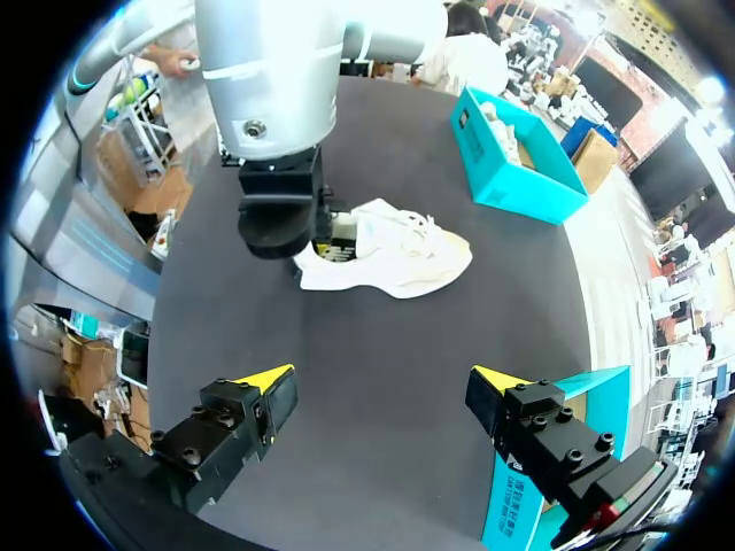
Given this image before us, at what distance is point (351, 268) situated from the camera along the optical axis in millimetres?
315

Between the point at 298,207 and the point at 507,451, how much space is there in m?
0.221

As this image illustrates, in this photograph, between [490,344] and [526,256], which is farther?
[526,256]

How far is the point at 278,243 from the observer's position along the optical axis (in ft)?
0.597

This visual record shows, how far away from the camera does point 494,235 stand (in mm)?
478

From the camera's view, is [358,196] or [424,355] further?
[358,196]

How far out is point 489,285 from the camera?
1.423ft

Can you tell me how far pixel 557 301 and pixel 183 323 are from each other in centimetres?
76.8

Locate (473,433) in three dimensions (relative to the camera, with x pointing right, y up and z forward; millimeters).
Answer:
(154, -258, 335)

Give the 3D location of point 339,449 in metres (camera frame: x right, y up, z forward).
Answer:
(-0.067, -0.251, 0.297)

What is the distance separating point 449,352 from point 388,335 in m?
0.106

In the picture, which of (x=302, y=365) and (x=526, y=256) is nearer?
(x=302, y=365)

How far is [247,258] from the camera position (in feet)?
1.212

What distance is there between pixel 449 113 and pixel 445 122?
0.082 metres

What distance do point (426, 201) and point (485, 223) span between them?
0.139 meters

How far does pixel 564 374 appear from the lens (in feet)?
1.314

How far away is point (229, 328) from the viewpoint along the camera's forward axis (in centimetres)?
32.6

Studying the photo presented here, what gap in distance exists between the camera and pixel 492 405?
3.29 inches

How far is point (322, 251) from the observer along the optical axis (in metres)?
0.351

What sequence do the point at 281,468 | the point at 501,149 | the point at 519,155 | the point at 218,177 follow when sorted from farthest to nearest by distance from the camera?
the point at 519,155, the point at 218,177, the point at 501,149, the point at 281,468

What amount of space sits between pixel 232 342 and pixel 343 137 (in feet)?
1.659

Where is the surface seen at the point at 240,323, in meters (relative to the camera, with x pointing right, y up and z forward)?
(-0.228, -0.065, 0.333)

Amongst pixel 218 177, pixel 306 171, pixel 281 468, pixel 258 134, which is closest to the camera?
pixel 258 134
